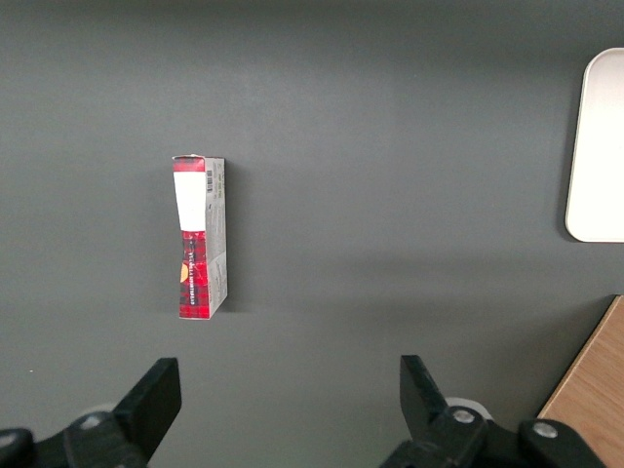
Of the pair the red-and-grey box located at column 200, row 238 and the spot at pixel column 329, row 235, the one farther out is the spot at pixel column 329, row 235.
The depth of the tray located at column 597, row 146 is 53 cm.
For the spot at pixel column 184, row 279 versus the spot at pixel column 585, row 296, closer to the camera is the spot at pixel column 184, row 279.
Along the camera's viewing axis, the spot at pixel column 495, row 302 is 57 cm out.
The estimated depth of the spot at pixel column 260, row 131 from the camera is 53 cm.
As far as I can tell, the spot at pixel column 520, row 227 is 55 cm from the camera.
The range from the camera to the spot at pixel column 151, row 157 is 53 cm.
